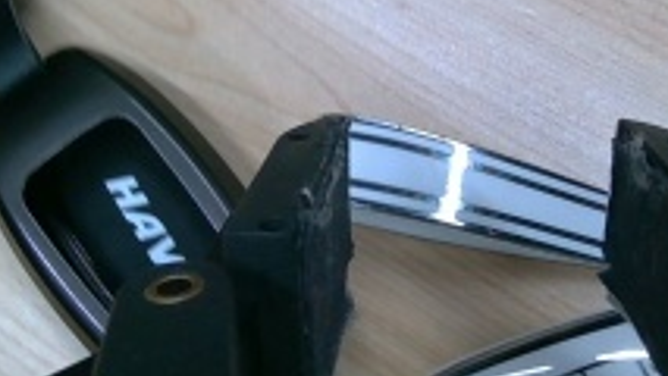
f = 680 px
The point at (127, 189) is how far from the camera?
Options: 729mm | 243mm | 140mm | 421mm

140mm

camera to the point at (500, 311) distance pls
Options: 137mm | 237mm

137mm

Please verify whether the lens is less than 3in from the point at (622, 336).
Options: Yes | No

No

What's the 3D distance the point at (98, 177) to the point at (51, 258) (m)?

0.017m

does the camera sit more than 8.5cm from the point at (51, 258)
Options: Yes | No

Yes

